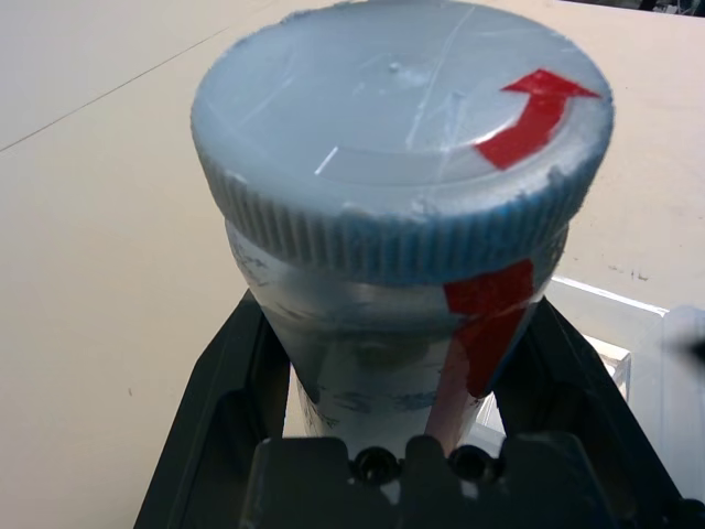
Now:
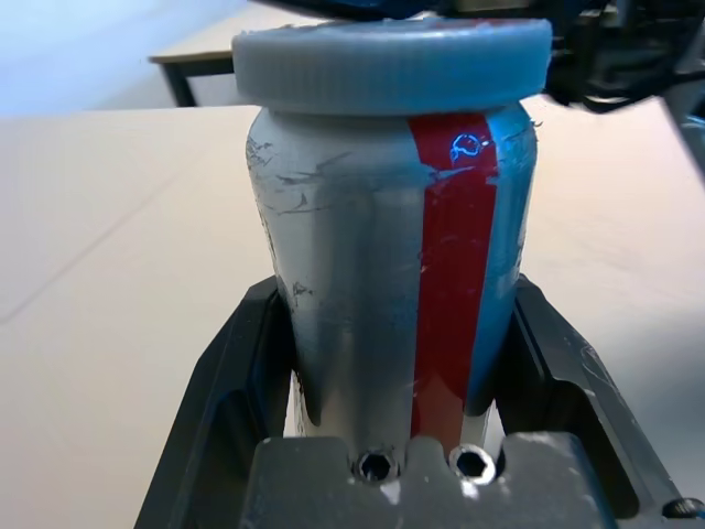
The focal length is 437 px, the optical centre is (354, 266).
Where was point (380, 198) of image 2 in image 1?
moved
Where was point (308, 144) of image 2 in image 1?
moved
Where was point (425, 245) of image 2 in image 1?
moved
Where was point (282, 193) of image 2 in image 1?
moved
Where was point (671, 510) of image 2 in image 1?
on the gripper
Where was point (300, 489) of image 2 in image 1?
on the gripper
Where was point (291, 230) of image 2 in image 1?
moved
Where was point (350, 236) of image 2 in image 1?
moved
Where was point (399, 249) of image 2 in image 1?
moved
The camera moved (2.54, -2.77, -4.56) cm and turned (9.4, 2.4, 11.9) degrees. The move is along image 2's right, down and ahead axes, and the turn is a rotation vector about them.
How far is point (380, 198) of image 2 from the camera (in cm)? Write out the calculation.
Match in image 1: it moved, so can't triangulate
Depth ≈ 7.5 cm
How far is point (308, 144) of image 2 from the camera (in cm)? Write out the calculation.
Match in image 1: it moved, so can't triangulate
Depth ≈ 7.6 cm
